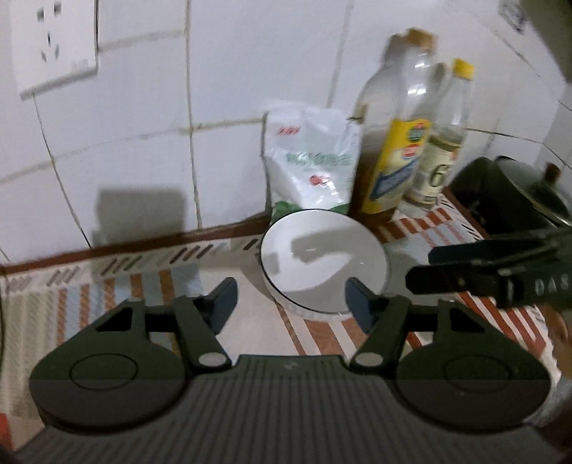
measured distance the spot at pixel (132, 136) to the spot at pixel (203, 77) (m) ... 0.09
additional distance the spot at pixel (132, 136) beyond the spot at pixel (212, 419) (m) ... 0.17
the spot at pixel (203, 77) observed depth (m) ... 0.20
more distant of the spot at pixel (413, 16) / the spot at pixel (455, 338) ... spot at pixel (413, 16)
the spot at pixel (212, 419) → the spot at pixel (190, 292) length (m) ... 0.23
